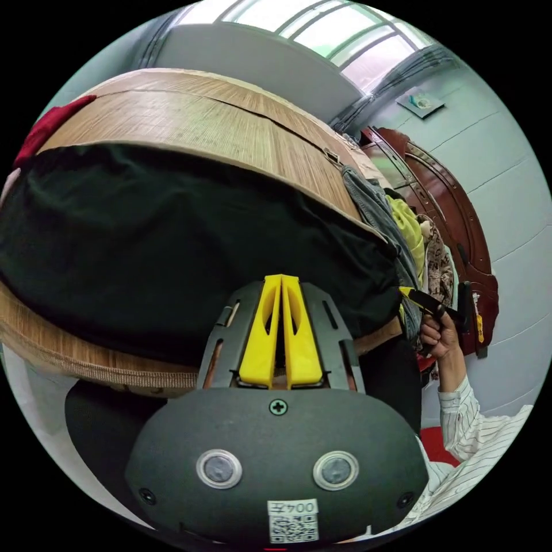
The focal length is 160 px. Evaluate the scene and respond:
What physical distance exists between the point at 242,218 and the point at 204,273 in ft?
0.433

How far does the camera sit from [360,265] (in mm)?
425

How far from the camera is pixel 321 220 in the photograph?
1.245ft

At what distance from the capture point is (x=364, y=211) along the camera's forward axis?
64.4cm

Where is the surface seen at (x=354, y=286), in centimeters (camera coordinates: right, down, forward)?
(19.6, 1.3, 39.0)

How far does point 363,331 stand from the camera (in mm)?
352

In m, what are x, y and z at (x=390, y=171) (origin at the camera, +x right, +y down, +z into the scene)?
(1.352, -1.312, 1.398)

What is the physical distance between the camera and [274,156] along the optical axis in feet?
1.505

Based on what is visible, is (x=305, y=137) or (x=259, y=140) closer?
(x=259, y=140)

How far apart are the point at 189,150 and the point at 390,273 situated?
0.658 meters

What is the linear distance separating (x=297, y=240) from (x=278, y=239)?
4.7cm

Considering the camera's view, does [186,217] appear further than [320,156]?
No

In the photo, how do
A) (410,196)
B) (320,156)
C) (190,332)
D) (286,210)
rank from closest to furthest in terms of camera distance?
(190,332) → (286,210) → (320,156) → (410,196)

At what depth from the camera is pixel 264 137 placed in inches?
19.09

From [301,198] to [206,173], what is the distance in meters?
0.225

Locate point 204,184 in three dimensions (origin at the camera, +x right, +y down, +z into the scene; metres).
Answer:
(-0.143, -0.189, 0.267)

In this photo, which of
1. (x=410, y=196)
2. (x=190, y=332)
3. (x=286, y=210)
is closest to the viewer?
(x=190, y=332)

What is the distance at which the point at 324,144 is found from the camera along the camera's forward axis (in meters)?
0.866

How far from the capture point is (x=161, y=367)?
162mm

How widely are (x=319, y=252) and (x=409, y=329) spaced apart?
0.588m

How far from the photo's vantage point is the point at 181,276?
0.201 meters

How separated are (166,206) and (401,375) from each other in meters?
0.798

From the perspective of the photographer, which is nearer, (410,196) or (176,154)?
(176,154)
